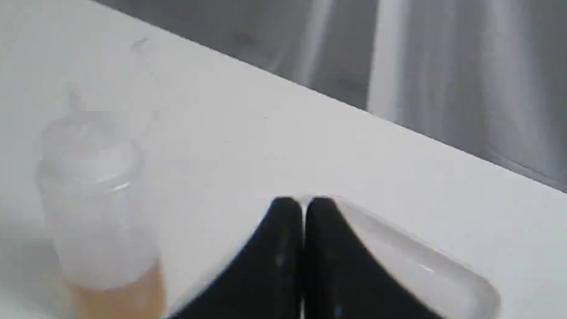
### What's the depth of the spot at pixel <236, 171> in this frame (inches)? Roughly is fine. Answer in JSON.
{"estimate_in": 24}

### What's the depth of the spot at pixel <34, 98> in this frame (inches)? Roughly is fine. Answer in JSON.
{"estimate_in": 28}

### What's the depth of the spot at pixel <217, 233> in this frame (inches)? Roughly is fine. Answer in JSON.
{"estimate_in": 21}

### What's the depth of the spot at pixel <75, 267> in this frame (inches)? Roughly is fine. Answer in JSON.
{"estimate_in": 15}

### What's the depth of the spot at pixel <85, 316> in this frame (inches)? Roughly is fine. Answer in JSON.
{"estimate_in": 17}

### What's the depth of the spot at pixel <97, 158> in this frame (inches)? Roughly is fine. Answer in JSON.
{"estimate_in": 14}

